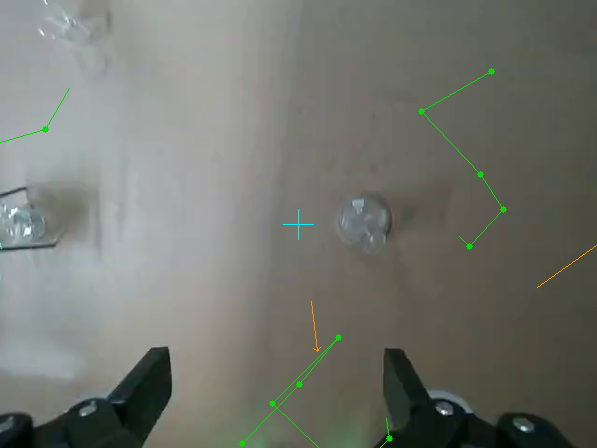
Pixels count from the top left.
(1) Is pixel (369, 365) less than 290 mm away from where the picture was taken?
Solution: No
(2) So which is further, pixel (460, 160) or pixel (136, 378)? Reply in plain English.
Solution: Pixel (460, 160), I'd say.
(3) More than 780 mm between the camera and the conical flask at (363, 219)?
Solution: No
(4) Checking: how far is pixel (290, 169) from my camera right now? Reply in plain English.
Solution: It's roughly 600 mm from the lens.
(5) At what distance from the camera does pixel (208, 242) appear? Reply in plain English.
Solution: 628 mm.
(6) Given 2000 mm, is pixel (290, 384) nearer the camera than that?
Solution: Yes
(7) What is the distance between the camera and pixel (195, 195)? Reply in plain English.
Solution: Around 617 mm.
